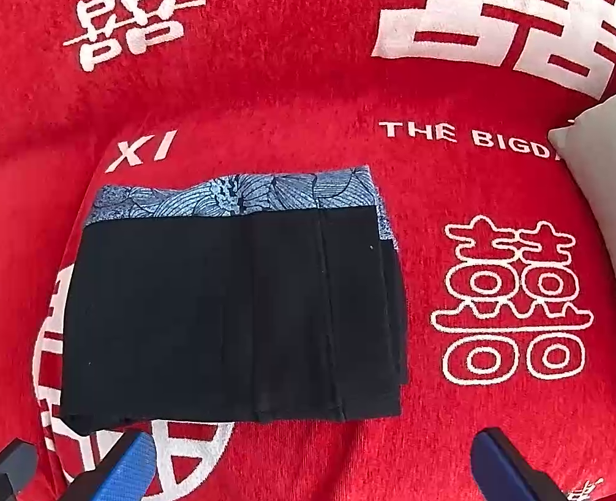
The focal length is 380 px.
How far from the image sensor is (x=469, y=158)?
0.386m

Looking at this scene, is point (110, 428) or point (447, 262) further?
point (447, 262)

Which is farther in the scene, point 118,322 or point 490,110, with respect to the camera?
point 490,110

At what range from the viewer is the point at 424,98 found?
16.23 inches

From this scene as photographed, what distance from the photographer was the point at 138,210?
27.6cm

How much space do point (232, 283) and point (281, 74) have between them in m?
0.261

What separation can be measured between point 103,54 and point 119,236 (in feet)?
0.791

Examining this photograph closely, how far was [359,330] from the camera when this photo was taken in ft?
0.805

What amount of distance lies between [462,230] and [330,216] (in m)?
0.151

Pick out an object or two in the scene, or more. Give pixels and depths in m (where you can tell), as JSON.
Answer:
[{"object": "red sofa seat", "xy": [334, 458], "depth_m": 0.271}, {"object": "blue-grey patterned band", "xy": [236, 197]}]

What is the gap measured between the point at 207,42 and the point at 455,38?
0.857ft

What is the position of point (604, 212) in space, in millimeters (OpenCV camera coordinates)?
(330, -61, 325)

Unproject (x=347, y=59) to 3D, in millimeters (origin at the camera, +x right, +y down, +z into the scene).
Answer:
(42, -214, 376)

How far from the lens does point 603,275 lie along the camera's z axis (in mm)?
322

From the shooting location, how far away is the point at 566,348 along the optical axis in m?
0.292

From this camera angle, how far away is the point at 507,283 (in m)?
0.320

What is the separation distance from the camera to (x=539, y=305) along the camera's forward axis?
1.018 feet

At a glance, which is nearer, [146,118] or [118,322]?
[118,322]
